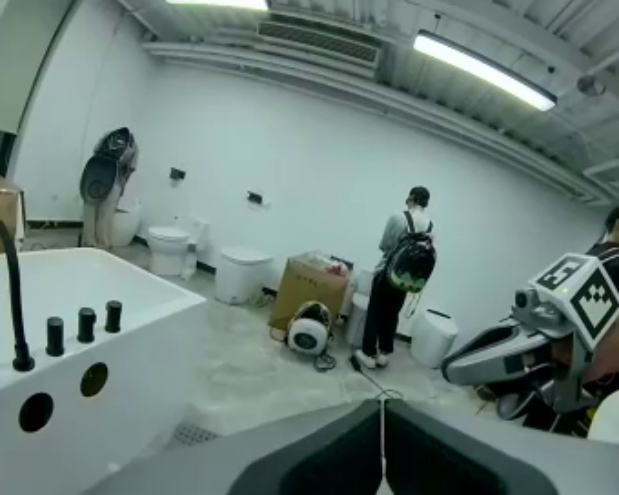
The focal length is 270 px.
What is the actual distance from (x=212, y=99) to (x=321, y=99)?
1405 mm

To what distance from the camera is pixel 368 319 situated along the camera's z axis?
2019mm

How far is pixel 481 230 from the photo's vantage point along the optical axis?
280.5 centimetres

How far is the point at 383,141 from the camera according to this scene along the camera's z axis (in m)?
3.011

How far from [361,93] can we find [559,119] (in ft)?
6.566

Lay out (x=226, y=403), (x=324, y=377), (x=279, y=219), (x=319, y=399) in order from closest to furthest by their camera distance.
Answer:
1. (x=226, y=403)
2. (x=319, y=399)
3. (x=324, y=377)
4. (x=279, y=219)

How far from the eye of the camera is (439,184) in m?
2.895

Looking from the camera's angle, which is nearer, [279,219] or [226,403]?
[226,403]

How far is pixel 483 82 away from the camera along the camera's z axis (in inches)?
84.11

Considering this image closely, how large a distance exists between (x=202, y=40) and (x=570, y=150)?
15.109 ft

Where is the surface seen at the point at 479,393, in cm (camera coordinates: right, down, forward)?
(148.0, 133.6, 194.7)

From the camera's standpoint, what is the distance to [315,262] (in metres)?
2.661

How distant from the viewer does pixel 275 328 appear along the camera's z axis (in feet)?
7.834

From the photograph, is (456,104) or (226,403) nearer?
(226,403)

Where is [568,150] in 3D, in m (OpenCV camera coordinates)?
(2.853, -1.222, 2.187)

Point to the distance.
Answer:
[403, 275]

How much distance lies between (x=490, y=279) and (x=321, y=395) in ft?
8.085

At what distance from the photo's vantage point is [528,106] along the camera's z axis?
80.17 inches
